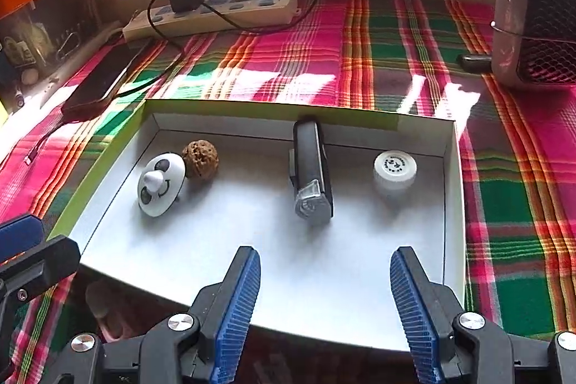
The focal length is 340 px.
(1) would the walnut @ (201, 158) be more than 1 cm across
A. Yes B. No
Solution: A
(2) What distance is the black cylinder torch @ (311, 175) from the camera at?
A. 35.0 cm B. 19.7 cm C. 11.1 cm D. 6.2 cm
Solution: B
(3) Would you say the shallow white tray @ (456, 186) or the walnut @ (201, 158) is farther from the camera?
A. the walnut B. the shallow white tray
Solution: A
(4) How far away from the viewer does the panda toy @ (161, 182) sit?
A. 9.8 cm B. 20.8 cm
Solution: B
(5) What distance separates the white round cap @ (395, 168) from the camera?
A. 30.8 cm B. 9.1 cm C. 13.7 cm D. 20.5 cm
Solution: D
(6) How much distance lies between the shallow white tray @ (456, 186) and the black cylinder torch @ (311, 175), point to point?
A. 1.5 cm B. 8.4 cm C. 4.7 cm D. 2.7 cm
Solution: B
